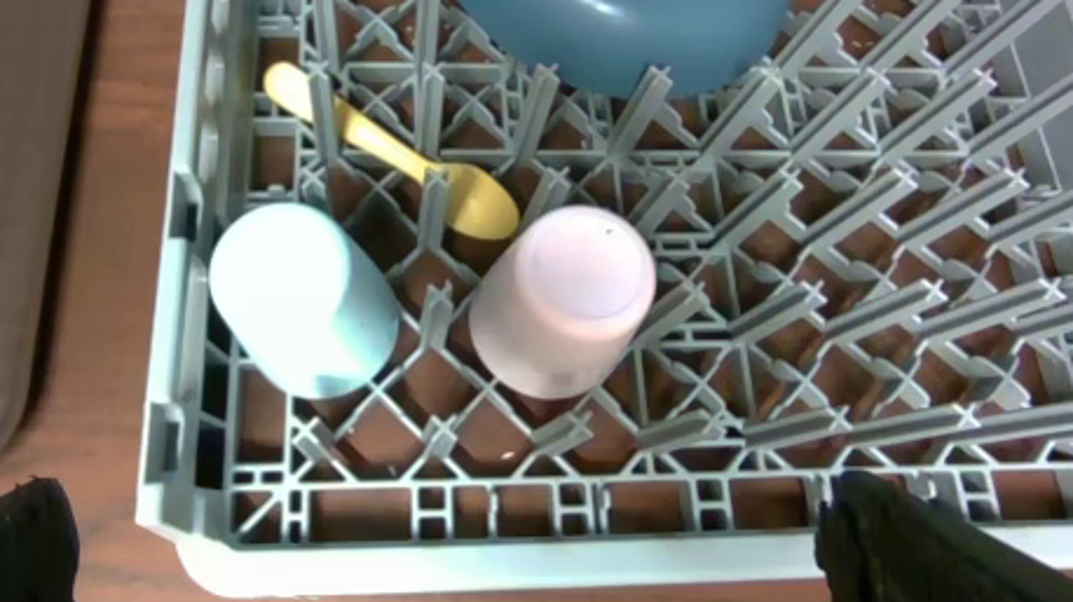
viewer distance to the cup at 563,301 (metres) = 0.291
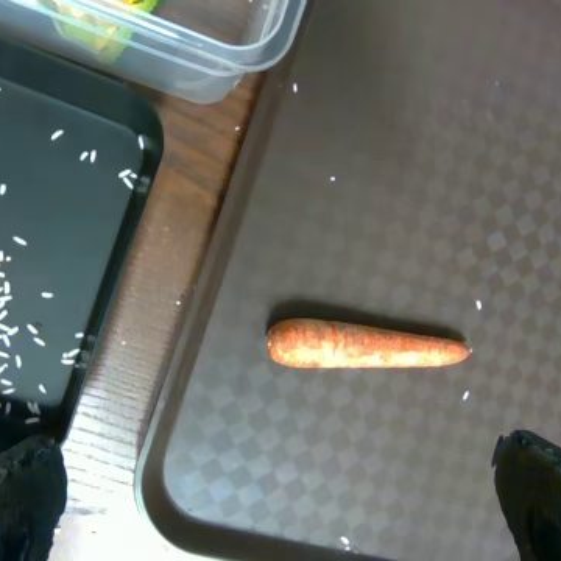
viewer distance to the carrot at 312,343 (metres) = 0.283
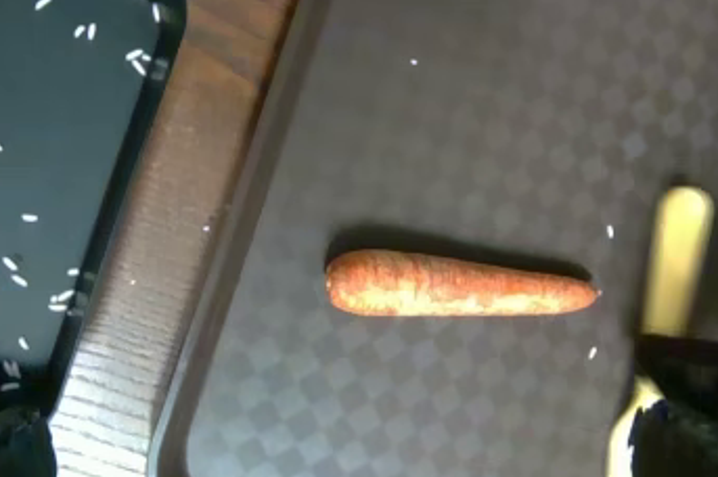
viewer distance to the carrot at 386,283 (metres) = 0.282
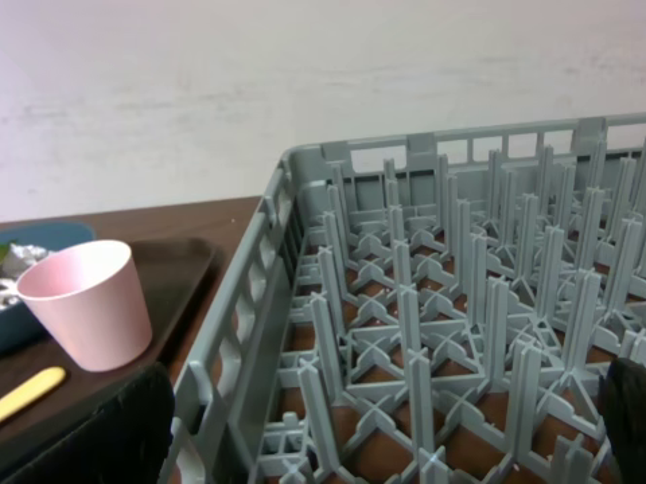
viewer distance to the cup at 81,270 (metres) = 0.347
